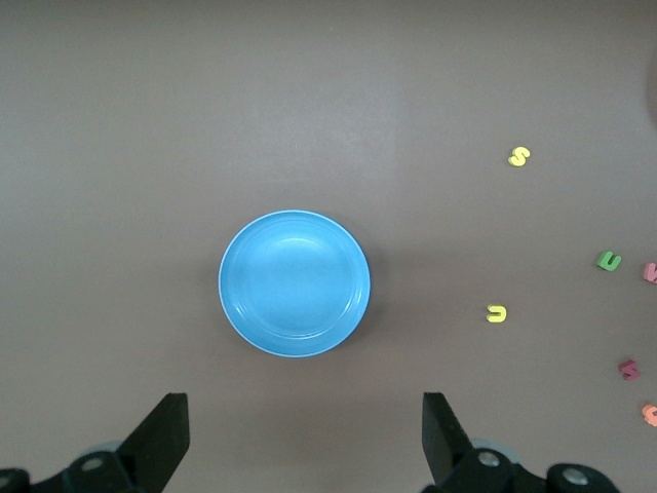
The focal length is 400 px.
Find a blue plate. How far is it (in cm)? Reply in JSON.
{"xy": [293, 271], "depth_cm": 53.8}
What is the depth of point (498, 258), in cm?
54.2
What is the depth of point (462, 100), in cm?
51.0
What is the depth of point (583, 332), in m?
0.559
